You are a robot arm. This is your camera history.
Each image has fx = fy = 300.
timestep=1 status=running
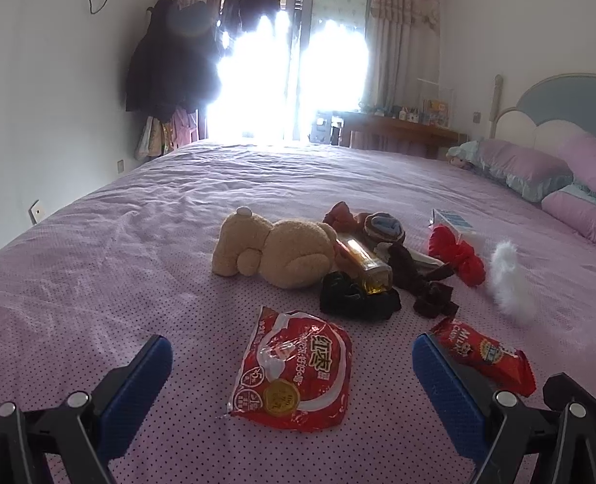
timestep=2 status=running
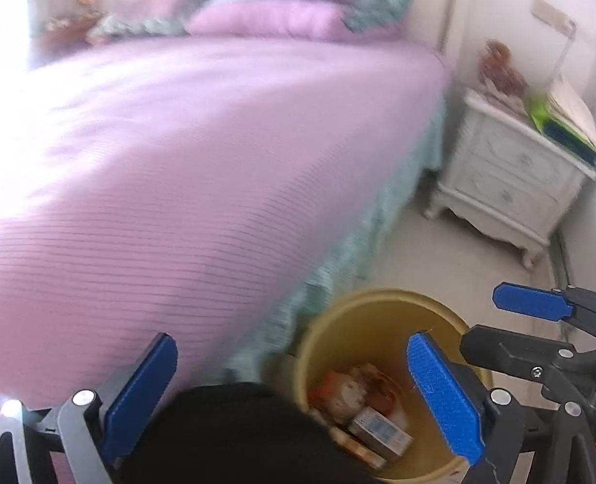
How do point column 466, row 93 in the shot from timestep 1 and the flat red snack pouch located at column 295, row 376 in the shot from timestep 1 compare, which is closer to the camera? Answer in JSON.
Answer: {"value": "flat red snack pouch located at column 295, row 376 in the shot from timestep 1"}
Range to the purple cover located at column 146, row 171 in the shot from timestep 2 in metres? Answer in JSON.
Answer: {"value_m": 0.17}
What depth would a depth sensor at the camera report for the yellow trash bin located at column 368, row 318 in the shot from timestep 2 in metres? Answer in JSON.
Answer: {"value_m": 0.45}
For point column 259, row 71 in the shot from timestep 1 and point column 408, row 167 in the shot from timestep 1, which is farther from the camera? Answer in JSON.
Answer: {"value": "point column 259, row 71 in the shot from timestep 1"}
